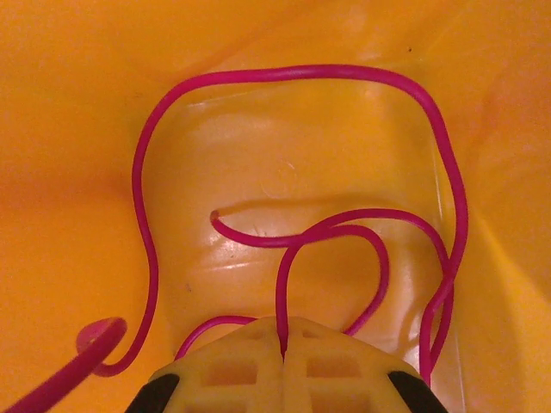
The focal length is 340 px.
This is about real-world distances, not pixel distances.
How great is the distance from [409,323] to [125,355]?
0.089 metres

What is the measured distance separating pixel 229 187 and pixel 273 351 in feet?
0.189

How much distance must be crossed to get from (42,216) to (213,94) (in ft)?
0.193

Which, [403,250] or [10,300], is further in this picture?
[403,250]

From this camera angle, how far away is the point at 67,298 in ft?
0.267

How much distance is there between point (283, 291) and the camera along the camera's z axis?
0.104 metres

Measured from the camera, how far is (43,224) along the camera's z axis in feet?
0.253

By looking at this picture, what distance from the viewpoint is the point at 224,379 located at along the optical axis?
7.2 cm

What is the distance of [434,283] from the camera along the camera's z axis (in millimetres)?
106

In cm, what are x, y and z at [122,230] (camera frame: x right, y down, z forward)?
(-4.9, 0.8, 10.6)

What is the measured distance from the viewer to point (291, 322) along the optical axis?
0.284 feet

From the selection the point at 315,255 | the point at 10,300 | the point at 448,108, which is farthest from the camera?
the point at 315,255

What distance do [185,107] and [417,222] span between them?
0.272ft

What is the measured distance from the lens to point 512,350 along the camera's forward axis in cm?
8.0

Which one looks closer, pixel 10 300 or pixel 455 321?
pixel 10 300

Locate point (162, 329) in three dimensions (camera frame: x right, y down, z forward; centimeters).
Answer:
(-4.0, 4.3, 11.7)

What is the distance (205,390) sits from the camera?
0.193 feet

